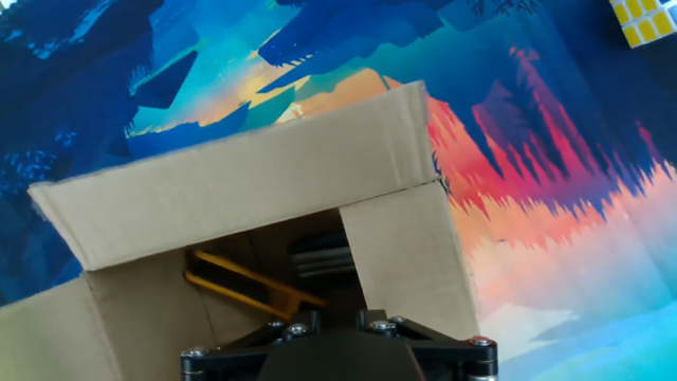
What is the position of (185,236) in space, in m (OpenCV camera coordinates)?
(-0.084, 0.021, 0.255)

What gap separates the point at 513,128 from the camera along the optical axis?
14.98 inches

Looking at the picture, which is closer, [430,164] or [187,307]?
[430,164]

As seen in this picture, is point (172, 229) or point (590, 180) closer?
point (172, 229)

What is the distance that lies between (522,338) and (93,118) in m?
0.405

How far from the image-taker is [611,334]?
0.395 meters

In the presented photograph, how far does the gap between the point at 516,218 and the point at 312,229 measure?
0.548 ft

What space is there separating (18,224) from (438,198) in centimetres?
38.1

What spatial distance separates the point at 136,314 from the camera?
1.016 feet

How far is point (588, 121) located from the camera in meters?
0.375

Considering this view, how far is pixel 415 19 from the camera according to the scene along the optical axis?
0.376 metres

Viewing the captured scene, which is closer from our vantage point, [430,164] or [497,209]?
[430,164]

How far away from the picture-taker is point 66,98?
1.329 feet

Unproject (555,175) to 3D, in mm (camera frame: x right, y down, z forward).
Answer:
(170, -17, 382)

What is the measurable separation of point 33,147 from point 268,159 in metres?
0.291

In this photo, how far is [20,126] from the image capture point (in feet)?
1.349

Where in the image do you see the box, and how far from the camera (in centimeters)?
(243, 191), 24.3 centimeters

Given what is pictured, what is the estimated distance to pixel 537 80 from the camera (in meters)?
0.374
